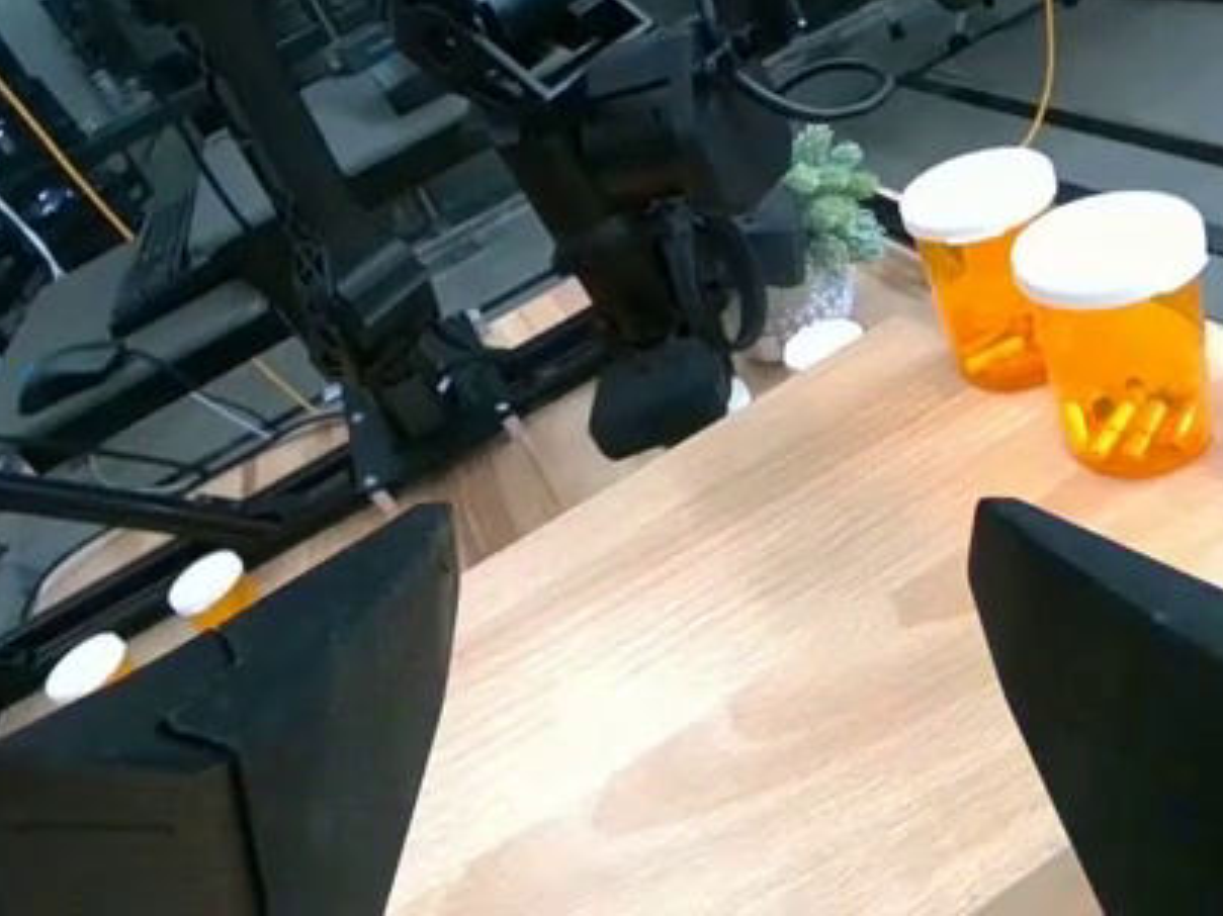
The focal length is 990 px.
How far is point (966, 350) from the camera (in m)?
0.318
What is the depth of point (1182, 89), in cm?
250.3
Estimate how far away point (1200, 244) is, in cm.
23.5
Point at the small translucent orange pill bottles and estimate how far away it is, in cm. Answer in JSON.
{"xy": [1115, 332], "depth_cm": 24.3}
